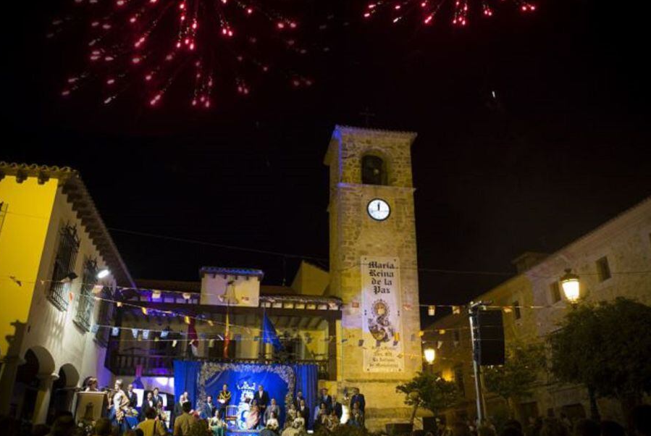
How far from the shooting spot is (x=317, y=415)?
17432 millimetres

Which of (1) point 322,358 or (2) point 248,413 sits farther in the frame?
(1) point 322,358

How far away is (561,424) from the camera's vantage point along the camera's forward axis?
4.98 meters

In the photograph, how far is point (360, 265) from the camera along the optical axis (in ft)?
79.4

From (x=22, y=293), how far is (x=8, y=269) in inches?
24.1

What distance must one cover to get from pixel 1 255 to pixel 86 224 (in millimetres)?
3861

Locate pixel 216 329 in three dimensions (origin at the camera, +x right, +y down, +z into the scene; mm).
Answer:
(-4825, 4915, 23289)

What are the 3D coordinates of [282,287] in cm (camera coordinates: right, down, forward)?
(-254, 414, 3140)

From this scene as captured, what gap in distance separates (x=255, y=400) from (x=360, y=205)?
1112cm

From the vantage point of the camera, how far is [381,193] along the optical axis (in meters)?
25.9

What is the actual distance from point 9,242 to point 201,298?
44.3ft

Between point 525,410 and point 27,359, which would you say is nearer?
point 27,359

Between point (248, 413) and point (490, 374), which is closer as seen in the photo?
point (248, 413)

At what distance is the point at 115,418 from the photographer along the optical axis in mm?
13738

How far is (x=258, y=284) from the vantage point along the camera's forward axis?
25.8m

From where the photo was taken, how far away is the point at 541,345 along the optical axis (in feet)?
64.6

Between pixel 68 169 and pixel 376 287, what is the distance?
15.3 metres

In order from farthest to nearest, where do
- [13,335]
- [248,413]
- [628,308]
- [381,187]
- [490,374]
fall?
1. [381,187]
2. [490,374]
3. [248,413]
4. [628,308]
5. [13,335]

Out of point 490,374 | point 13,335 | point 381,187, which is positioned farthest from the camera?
point 381,187

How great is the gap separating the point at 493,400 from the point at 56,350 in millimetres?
22313

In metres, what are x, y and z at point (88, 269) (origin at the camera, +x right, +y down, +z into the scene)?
(-7.06, 1.52, 15.77)

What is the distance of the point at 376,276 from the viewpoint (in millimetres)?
24184

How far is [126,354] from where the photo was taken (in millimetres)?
21622
